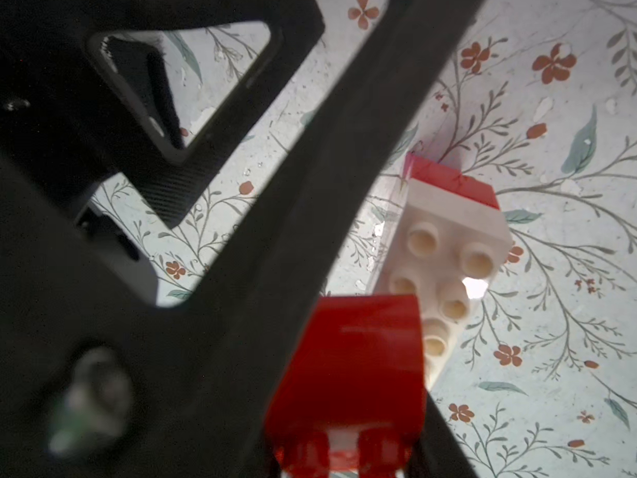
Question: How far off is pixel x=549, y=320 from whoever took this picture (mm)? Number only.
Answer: 213

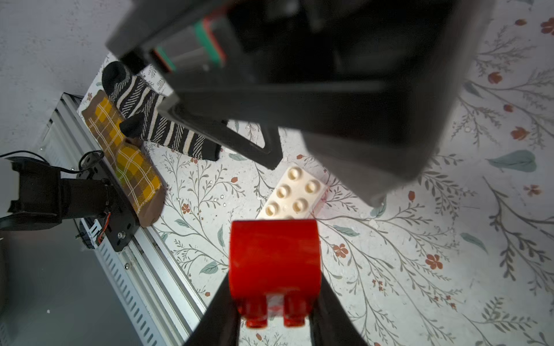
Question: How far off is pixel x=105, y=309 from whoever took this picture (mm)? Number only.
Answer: 343

